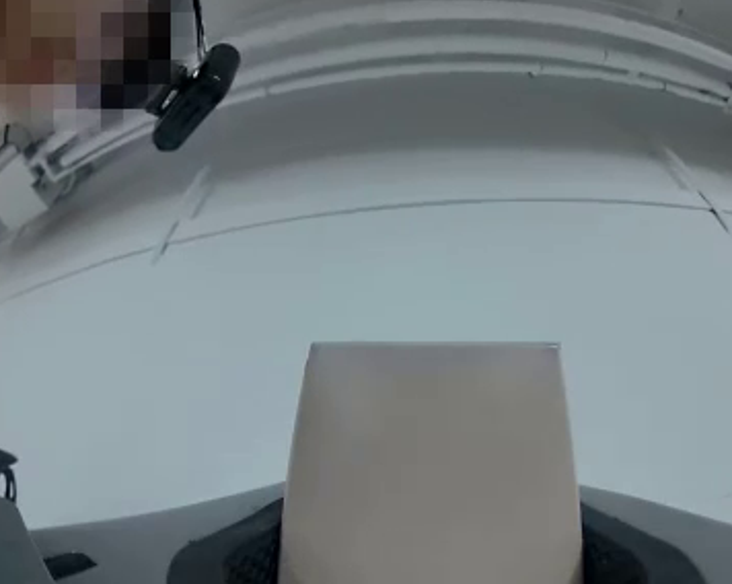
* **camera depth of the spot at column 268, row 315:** 3.2 ft
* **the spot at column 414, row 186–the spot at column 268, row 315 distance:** 2.4 ft
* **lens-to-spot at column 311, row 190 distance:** 4.7 ft
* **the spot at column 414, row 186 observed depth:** 4.0 ft
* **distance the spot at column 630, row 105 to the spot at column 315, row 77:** 6.7 ft
